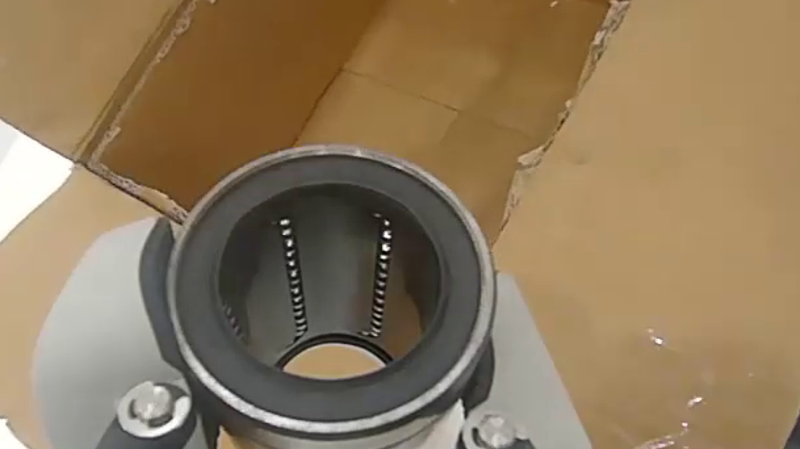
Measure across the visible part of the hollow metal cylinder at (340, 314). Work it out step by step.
Physical size ≈ 5.1 cm
Edges: (211, 403), (476, 222)
Size in the image = √((476 - 211)² + (403 - 222)²) = 321 px
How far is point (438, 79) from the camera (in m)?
0.471
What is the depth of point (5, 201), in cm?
59.6
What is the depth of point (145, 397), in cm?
9.2
